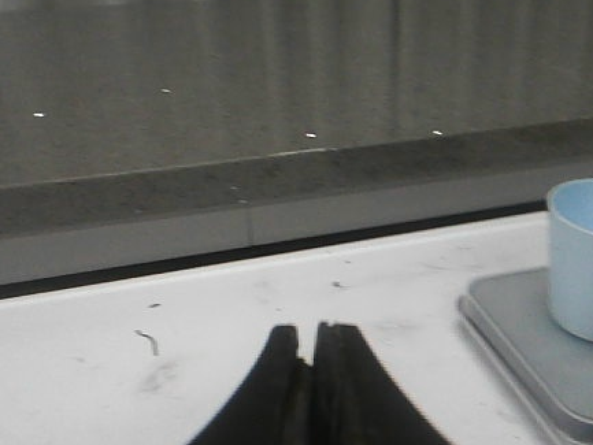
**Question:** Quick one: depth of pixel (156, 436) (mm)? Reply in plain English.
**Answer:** Looking through the camera, pixel (156, 436) is about 411 millimeters away.

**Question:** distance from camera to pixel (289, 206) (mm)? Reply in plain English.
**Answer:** Pixel (289, 206) appears at a camera distance of 574 millimeters.

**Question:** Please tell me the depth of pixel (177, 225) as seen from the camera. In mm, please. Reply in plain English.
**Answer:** The camera is separated from pixel (177, 225) by 555 millimeters.

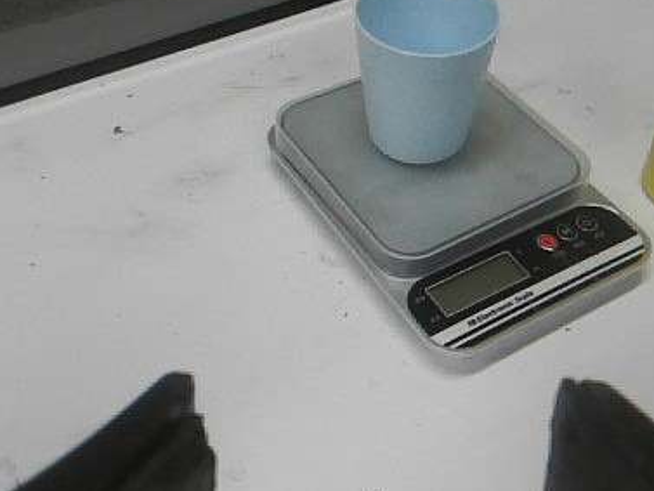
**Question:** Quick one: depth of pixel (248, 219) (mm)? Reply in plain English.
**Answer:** Looking through the camera, pixel (248, 219) is about 498 millimeters away.

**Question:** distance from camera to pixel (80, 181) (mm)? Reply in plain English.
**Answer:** Pixel (80, 181) appears at a camera distance of 520 millimeters.

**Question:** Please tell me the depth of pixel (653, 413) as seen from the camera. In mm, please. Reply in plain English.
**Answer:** The camera is separated from pixel (653, 413) by 408 millimeters.

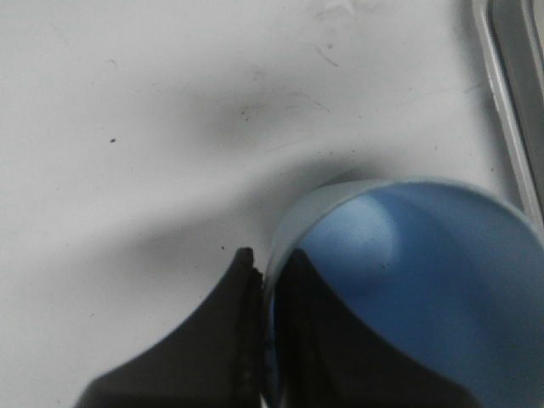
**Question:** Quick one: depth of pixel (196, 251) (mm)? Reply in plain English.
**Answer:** Looking through the camera, pixel (196, 251) is about 169 millimeters away.

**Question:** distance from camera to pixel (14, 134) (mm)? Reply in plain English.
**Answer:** Pixel (14, 134) appears at a camera distance of 160 millimeters.

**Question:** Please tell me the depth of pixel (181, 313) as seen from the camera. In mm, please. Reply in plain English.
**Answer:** The camera is separated from pixel (181, 313) by 171 millimeters.

